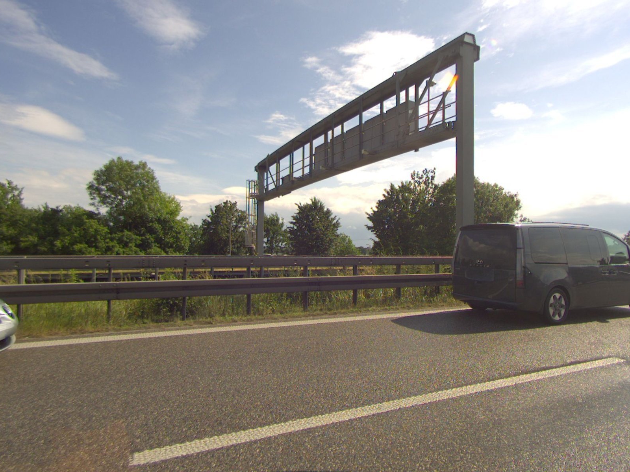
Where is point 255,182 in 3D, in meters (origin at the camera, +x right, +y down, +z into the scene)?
(-4.65, -3.99, 30.24)

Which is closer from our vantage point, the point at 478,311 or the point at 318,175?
the point at 478,311

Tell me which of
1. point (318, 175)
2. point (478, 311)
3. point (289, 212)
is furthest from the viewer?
point (289, 212)

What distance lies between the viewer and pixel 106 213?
29824mm

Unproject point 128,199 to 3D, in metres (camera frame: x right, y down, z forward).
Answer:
(-14.47, -2.72, 29.85)

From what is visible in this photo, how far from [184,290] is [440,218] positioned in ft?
134

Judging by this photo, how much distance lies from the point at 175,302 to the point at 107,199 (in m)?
25.9

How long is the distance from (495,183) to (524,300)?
132ft

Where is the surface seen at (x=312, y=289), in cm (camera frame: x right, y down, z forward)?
(-6, 129, 966)

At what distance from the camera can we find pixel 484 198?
42.8 metres

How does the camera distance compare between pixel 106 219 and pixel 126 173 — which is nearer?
pixel 126 173

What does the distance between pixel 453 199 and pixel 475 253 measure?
5.03m

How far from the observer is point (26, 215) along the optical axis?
29.3 m

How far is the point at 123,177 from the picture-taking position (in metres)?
30.3

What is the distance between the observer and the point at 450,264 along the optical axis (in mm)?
8183

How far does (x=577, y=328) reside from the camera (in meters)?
7.19

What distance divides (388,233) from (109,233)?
26955 mm

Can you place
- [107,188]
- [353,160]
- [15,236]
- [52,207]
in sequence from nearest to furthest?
[353,160], [15,236], [52,207], [107,188]

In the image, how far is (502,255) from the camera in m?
7.26

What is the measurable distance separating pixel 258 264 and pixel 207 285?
161cm

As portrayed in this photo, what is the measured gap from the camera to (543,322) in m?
7.37

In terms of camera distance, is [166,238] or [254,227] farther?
[166,238]

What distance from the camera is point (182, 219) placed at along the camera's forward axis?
4305cm
